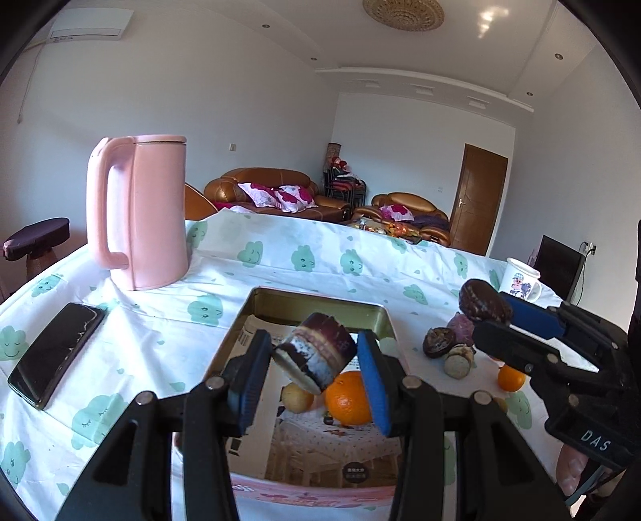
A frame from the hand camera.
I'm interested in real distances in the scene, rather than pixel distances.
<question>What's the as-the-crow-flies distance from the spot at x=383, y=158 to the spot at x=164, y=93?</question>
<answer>3.80m</answer>
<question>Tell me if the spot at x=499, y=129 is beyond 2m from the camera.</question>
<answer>Yes</answer>
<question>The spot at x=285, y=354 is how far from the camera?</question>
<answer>0.11m</answer>
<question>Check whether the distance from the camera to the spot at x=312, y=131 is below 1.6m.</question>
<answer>No</answer>
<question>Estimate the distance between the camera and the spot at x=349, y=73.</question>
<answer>3.10m</answer>
